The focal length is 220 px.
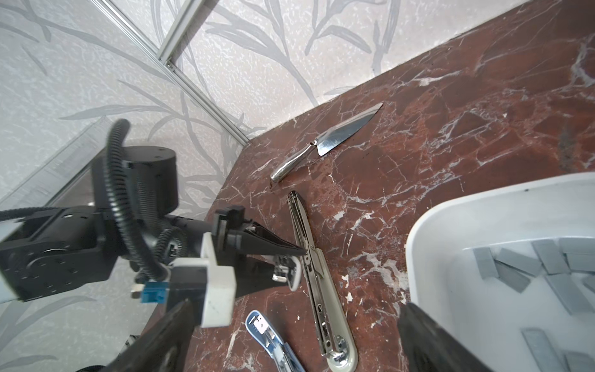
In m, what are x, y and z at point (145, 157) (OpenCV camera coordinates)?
(-0.150, -0.026, 0.210)

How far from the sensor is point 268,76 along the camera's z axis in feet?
2.26

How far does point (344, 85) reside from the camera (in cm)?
63.0

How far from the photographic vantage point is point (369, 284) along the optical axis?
274 millimetres

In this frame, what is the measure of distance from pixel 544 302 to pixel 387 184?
19.7 centimetres

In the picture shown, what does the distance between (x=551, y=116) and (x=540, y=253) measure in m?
0.16

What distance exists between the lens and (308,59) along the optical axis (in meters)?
0.61

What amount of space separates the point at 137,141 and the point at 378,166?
72.9 centimetres

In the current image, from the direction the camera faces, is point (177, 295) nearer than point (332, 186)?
Yes

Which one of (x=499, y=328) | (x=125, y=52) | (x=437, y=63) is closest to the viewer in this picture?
(x=499, y=328)

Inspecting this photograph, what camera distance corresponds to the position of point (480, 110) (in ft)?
1.02

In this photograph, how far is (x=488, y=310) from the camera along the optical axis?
0.19 meters

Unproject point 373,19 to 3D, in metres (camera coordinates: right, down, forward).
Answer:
(0.170, -0.349, 0.493)

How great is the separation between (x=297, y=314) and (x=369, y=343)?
11.0 centimetres

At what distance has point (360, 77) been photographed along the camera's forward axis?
59.8 centimetres

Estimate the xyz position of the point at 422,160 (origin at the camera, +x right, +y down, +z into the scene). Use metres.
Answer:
(0.185, -0.034, 0.326)

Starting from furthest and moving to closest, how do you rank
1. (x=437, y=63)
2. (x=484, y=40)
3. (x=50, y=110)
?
(x=50, y=110)
(x=437, y=63)
(x=484, y=40)

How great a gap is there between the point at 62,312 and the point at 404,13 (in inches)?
40.69

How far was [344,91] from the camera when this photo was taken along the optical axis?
2.111 ft

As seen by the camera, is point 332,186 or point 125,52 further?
point 125,52

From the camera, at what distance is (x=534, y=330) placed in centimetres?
17.2

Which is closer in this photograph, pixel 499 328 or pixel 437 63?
pixel 499 328

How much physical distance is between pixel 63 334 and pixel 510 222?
894mm
